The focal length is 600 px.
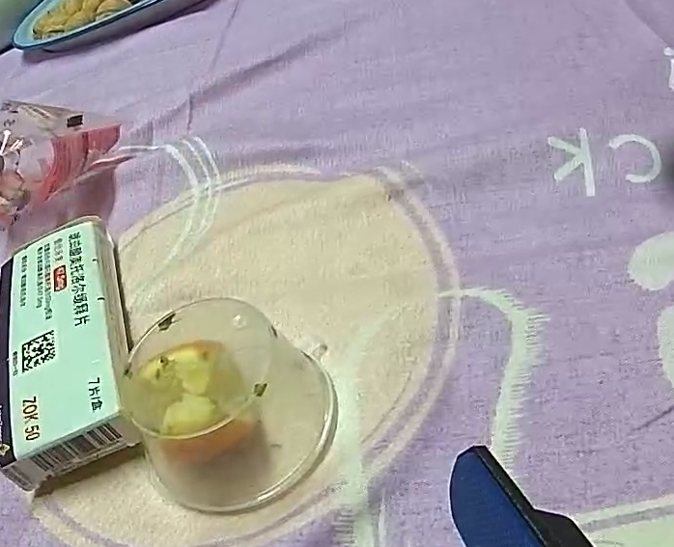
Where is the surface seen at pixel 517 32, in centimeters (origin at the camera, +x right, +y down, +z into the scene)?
(8.3, -10.5, 23.9)

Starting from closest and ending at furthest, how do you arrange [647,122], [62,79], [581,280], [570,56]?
[581,280] → [647,122] → [570,56] → [62,79]

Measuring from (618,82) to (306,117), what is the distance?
0.126 meters

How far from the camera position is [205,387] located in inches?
5.02

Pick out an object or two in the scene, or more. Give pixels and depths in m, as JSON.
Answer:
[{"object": "white medicine box", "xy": [63, 351], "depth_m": 0.153}]

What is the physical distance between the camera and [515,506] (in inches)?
3.51

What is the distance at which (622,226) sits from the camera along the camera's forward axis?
156 mm

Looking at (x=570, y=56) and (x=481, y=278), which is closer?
(x=481, y=278)

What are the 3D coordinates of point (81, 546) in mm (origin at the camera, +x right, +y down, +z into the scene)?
(-63, 71, 130)

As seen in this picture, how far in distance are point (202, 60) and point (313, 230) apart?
170 millimetres

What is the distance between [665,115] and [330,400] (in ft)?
0.497

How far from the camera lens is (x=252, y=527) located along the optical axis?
0.413 feet

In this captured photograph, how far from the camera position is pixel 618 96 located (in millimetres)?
194

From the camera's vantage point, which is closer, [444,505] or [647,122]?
[444,505]

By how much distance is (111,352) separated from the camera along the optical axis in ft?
0.495

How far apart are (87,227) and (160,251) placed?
0.027 meters

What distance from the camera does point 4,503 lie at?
14.4 cm

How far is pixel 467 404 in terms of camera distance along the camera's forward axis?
0.440 feet
